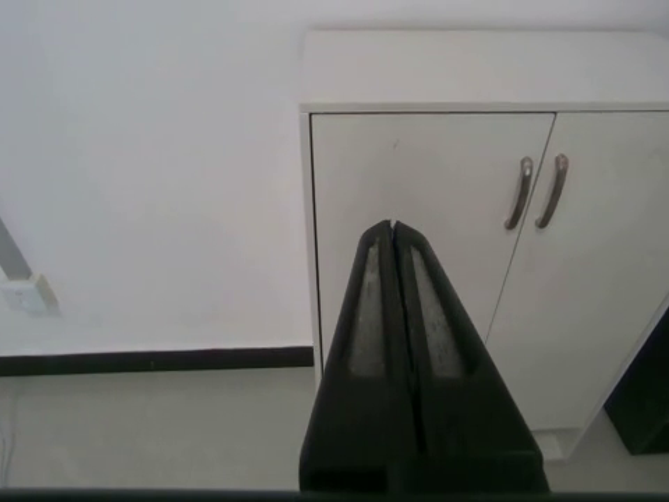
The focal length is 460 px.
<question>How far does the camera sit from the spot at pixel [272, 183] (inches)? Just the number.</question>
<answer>32</answer>
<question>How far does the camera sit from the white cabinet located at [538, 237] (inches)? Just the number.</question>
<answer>22</answer>
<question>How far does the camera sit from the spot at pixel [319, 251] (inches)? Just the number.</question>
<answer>21</answer>
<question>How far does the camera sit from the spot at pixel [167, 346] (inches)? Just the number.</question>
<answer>42</answer>
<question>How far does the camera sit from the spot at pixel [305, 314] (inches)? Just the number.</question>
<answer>40</answer>
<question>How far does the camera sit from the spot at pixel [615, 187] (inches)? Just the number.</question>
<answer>20</answer>
